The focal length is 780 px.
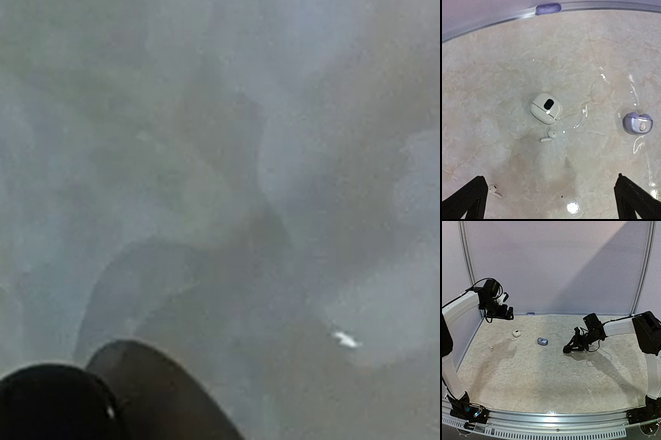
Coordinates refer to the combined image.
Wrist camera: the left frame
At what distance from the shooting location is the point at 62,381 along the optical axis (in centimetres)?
9.6

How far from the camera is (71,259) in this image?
0.117 m

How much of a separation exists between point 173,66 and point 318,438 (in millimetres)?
50

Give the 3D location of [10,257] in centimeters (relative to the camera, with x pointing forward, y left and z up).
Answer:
(12.6, 3.5, -0.6)

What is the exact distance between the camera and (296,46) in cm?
8.5

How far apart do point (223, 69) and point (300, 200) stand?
1.8 cm

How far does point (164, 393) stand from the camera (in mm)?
111

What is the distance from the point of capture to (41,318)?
0.409ft

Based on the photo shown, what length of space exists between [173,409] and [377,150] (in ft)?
0.166

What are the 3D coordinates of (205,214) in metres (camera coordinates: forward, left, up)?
(0.099, 0.002, 0.001)

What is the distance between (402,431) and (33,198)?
6.6cm

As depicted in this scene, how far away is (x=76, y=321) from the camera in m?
0.119

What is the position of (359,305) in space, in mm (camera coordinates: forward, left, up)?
(89, -16, -10)

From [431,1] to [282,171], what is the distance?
0.088 ft

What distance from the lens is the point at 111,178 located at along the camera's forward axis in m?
0.107

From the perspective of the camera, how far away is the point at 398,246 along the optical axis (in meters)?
0.084

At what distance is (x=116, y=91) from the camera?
0.337 ft
